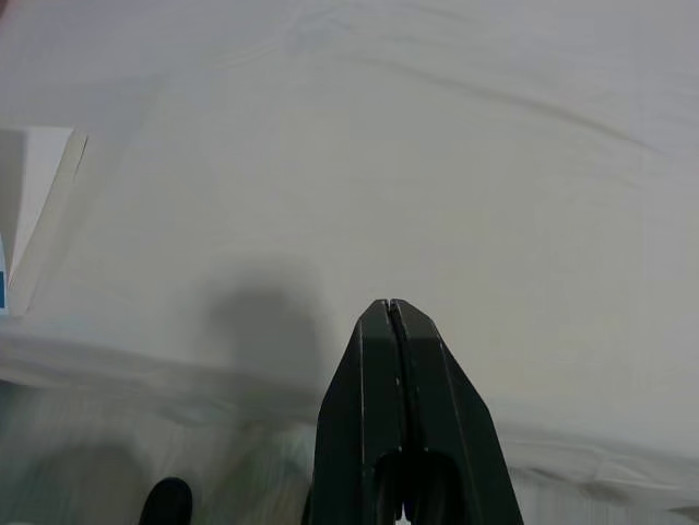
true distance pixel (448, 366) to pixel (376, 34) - 13 inches.
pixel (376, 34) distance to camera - 14 inches.
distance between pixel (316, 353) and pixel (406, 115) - 7 inches.
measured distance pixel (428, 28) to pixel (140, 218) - 10 inches.
